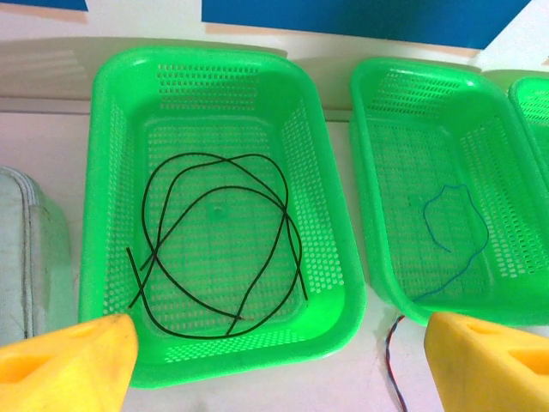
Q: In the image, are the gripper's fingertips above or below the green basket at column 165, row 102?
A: below
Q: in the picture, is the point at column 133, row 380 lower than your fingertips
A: yes
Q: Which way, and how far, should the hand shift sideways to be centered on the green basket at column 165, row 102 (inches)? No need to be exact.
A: 6 to the left
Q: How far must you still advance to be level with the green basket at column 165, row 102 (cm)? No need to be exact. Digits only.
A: 41
